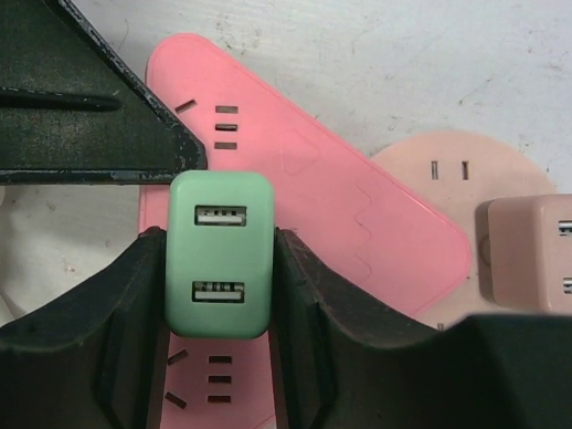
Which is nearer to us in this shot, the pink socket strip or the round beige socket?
The pink socket strip is closer.
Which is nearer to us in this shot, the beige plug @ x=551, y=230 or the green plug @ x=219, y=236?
The green plug is closer.
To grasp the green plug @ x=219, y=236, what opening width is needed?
Somewhere near 0.025m.
